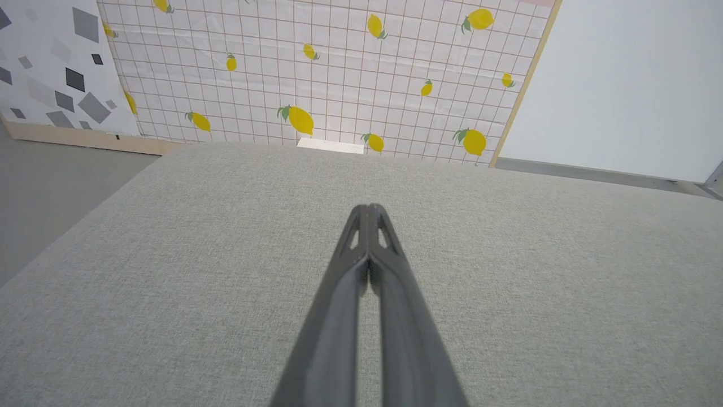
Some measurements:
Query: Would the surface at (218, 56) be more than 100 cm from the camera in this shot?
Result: Nope.
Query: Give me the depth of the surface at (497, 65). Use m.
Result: 0.738 m, roughly.
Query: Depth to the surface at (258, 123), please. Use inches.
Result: Its depth is about 33.8 in.
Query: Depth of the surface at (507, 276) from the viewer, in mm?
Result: It's roughly 246 mm from the lens.
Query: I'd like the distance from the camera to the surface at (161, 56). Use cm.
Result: Depth: 75.1 cm.
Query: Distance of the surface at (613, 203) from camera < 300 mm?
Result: Nope.
